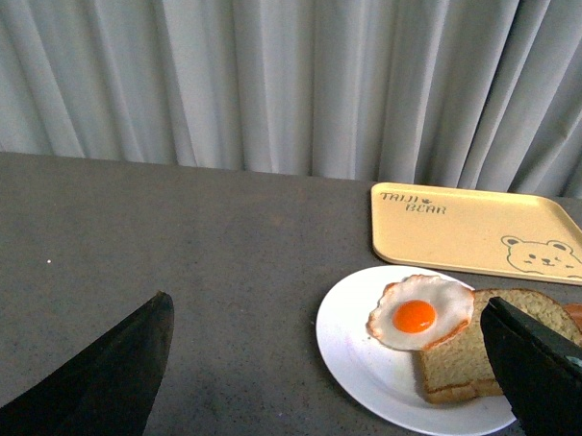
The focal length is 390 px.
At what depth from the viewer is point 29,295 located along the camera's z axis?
44.8 cm

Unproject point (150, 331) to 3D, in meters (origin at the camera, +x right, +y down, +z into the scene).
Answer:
(-0.031, 0.025, 0.085)

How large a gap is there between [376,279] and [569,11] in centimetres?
43.8

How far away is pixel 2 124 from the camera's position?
0.749m

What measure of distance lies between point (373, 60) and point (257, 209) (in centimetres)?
30.6

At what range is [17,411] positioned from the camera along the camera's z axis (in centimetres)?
6.0

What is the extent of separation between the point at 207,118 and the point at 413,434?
1.903ft

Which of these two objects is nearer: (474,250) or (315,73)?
(474,250)

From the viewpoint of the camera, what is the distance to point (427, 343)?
367 mm

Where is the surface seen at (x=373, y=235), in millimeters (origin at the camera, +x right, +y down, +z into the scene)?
(117, 25, 544)

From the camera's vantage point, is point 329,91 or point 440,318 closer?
point 440,318

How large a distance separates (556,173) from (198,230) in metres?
0.624

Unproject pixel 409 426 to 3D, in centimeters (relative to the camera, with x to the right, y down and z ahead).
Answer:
(9.2, 16.3, 29.3)

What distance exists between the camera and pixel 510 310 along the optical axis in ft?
0.296

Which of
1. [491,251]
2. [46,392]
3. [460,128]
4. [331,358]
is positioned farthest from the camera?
[460,128]

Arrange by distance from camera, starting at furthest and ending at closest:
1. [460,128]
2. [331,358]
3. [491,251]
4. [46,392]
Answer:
[460,128] > [491,251] > [331,358] > [46,392]

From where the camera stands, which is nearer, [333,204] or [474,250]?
[474,250]

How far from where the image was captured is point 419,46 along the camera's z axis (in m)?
0.573

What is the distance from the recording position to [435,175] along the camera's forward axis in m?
0.711

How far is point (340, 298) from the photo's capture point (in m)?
0.415

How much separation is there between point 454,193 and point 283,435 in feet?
1.689

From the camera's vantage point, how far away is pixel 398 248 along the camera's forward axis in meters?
0.532

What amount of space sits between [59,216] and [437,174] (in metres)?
0.649
